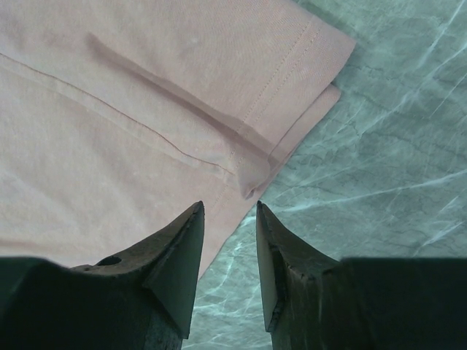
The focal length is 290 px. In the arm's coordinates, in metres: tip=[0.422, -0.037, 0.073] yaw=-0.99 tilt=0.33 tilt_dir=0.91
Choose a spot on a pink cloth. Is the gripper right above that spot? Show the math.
Pink cloth: pixel (147, 109)
Where the gripper would land: (237, 170)
Offset right in the picture ≈ -0.059 m
Offset up in the picture ≈ 0.034 m
Picture right, in the arm's axes = (cos(yaw), sin(yaw)) = (cos(-0.99), sin(-0.99)) = (0.549, -0.836)
Picture up, in the arm's axes = (-sin(yaw), cos(yaw)) = (0.836, 0.549)
Move = offset right × picture right + offset up × picture up = -0.059 × (0.549, -0.836) + 0.034 × (0.836, 0.549) = (-0.004, 0.068) m
Goal = tip + move = (0.422, -0.037) + (-0.004, 0.068) = (0.418, 0.031) m
Distance to move = √((-0.004)² + 0.068²) = 0.068 m
Lined up (within 0.02 m)? 0.068 ≥ 0.02, so no
